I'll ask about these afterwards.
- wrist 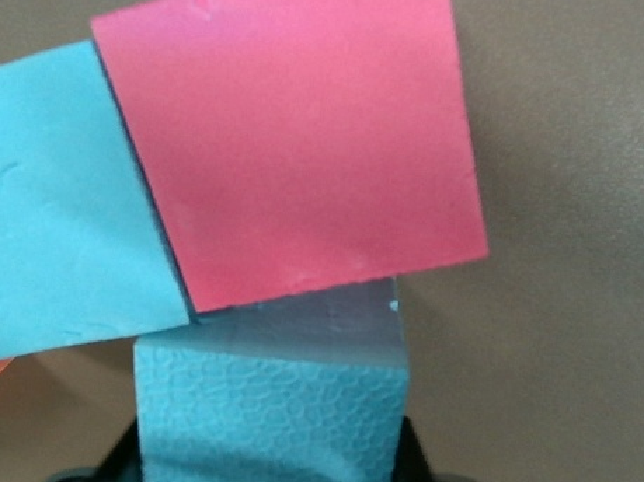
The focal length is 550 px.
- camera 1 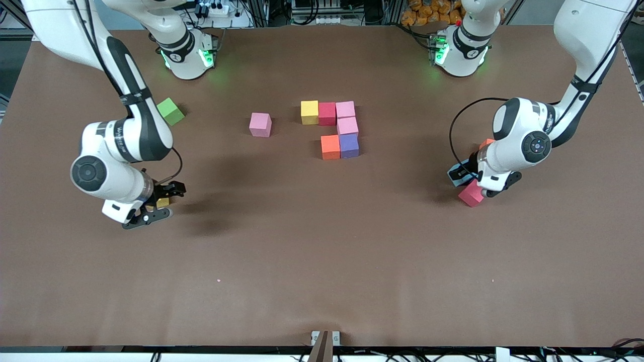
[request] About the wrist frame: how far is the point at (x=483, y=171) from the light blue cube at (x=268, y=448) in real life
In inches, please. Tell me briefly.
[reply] It comes to 3.8 inches.
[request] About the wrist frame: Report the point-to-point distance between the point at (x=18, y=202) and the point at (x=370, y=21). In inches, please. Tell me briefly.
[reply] My estimate is 3.0 inches.
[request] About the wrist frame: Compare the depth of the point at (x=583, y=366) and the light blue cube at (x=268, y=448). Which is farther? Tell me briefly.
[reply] Farther: the point at (x=583, y=366)
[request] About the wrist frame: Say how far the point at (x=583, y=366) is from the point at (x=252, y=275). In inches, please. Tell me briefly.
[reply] About 5.1 inches, straight-line.
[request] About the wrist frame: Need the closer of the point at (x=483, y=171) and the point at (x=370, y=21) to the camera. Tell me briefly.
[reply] the point at (x=370, y=21)
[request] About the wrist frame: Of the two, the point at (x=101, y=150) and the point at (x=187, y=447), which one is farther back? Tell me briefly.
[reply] It would be the point at (x=187, y=447).
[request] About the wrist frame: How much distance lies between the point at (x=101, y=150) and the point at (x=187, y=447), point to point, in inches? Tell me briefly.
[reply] It comes to 2.7 inches.
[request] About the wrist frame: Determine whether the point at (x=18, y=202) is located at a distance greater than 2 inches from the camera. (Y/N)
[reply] Y.
